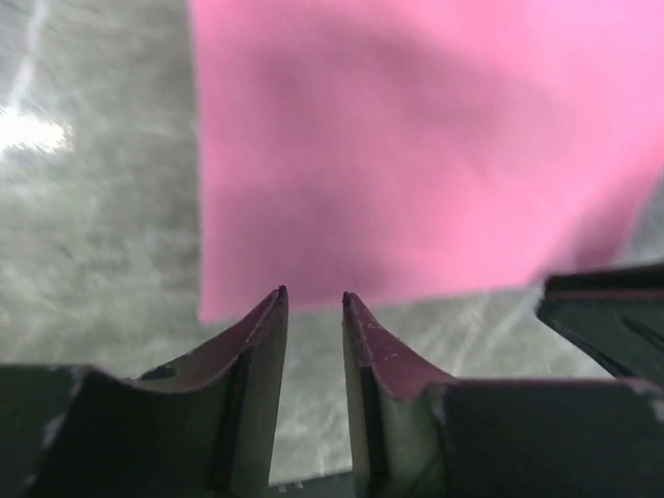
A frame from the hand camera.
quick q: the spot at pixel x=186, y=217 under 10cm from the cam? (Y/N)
N.

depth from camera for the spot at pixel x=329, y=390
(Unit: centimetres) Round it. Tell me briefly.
The spot at pixel x=329, y=390 is at a depth of 22cm.

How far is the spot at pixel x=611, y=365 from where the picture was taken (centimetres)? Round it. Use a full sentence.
The spot at pixel x=611, y=365 appears at a camera distance of 18cm.

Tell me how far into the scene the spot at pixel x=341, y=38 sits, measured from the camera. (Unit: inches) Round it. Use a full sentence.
Relative to the camera, the spot at pixel x=341, y=38 sits at a depth of 5in.

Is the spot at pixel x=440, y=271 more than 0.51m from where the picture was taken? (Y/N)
N.

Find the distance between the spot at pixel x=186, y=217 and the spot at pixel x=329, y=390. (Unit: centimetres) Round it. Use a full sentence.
The real-world distance between the spot at pixel x=186, y=217 and the spot at pixel x=329, y=390 is approximately 13cm.

